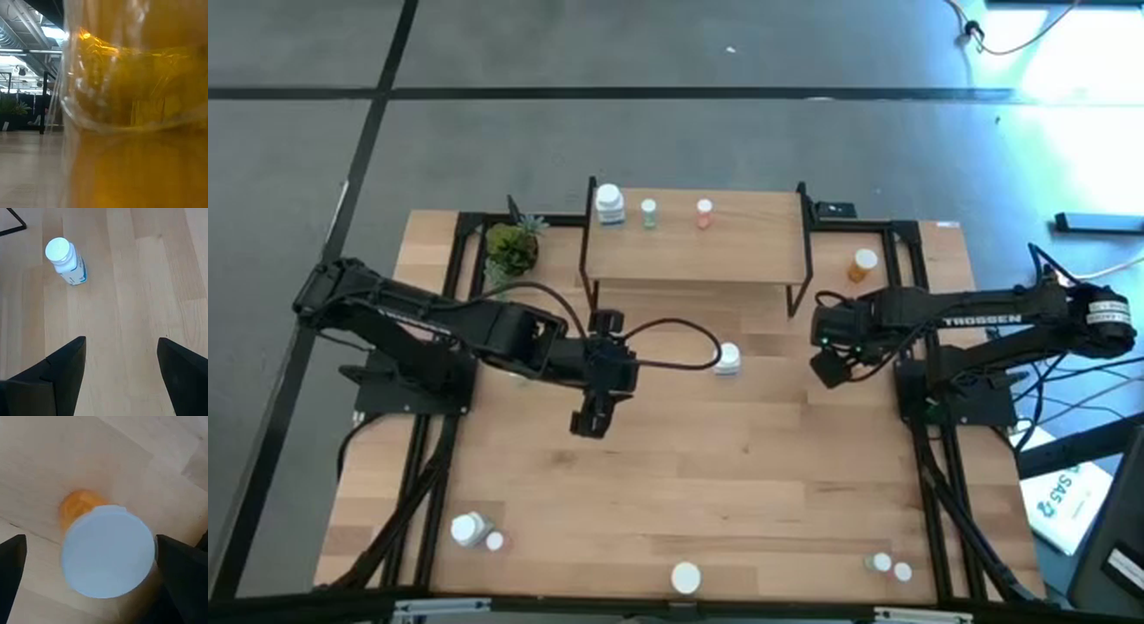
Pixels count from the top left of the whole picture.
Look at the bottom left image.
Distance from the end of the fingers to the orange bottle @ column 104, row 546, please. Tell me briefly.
From the fingertips, the distance to the orange bottle @ column 104, row 546 comes to 1.4 centimeters.
